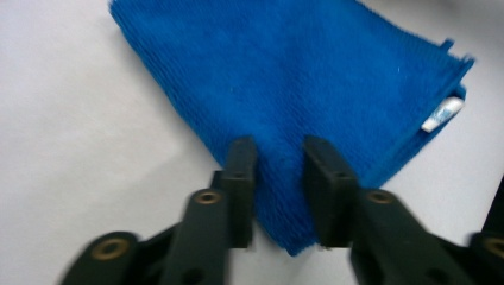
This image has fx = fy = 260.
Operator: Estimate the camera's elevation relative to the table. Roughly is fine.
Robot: Approx. 119 millimeters
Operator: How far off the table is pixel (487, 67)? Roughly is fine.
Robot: Approx. 0 millimeters
